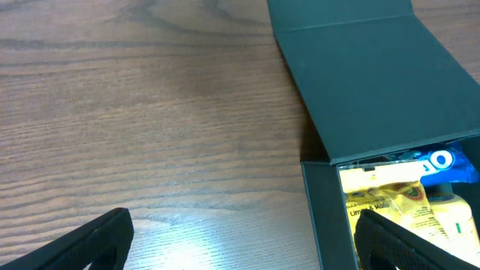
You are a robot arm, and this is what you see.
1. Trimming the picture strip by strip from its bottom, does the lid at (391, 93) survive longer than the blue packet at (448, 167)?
Yes
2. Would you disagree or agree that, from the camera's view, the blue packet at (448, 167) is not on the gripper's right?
Disagree
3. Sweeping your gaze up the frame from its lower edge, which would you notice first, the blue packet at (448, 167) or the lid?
The blue packet
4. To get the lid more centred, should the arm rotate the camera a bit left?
No
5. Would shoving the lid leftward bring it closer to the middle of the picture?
Yes
